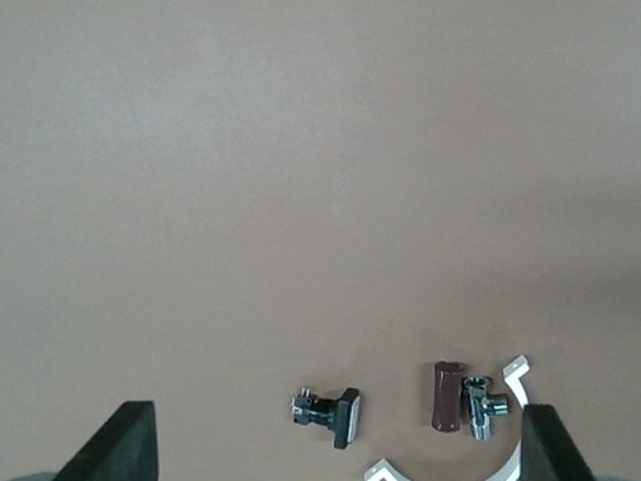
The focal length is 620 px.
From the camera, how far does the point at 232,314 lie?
0.64 meters

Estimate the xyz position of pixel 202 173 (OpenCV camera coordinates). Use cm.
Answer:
(-11.4, -6.6, 61.6)

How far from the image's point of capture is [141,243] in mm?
637

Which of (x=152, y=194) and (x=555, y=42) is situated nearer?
(x=555, y=42)

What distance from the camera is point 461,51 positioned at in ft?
1.84

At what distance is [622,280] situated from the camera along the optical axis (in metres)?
0.57

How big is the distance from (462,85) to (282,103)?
0.17 meters

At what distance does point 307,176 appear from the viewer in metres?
0.60

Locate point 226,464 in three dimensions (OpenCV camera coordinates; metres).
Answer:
(-0.095, 0.230, 0.662)

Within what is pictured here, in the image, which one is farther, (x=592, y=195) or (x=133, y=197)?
(x=133, y=197)

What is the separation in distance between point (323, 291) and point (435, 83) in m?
0.23

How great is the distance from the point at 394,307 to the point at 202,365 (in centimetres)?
20.4

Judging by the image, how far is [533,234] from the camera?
578mm

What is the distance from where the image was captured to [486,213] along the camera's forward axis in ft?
1.91

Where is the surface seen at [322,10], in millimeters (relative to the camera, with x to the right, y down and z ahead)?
(2, -217, 574)

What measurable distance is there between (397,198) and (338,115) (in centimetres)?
9.8

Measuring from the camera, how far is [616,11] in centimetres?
53.4

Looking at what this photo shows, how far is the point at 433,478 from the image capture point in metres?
0.63

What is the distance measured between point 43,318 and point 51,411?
99mm

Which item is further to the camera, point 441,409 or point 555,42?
point 441,409

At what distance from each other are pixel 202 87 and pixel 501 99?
0.29 metres
